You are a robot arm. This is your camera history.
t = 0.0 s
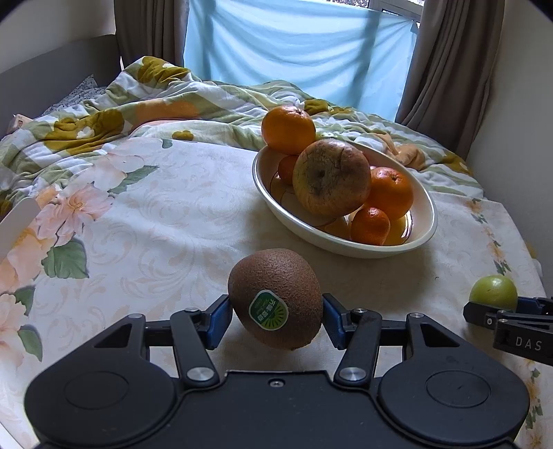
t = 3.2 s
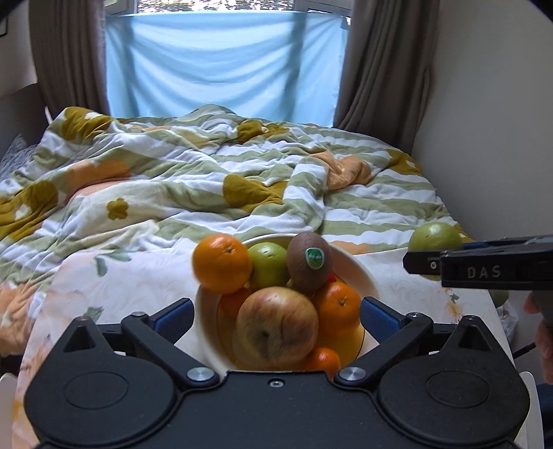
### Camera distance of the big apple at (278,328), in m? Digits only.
0.188

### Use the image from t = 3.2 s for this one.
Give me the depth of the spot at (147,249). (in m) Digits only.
0.545

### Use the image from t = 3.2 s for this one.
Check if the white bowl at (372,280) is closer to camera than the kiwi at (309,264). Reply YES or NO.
NO.

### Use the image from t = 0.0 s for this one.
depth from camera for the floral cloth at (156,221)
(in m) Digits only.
0.223

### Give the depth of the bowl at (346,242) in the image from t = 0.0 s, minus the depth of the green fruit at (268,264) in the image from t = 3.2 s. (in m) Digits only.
-0.076

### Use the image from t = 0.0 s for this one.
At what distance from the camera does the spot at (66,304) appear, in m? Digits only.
0.151

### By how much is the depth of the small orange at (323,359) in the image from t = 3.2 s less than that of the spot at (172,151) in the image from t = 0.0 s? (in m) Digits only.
0.111

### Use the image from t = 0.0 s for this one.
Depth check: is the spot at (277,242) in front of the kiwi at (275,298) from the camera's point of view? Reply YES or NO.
NO.

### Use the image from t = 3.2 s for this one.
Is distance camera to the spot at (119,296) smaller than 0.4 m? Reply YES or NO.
YES.

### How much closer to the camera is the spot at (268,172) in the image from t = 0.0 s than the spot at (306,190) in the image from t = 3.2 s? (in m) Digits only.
0.406

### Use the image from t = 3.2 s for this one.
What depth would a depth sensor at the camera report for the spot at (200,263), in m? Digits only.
0.223

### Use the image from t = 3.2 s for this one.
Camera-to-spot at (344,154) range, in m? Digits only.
0.965

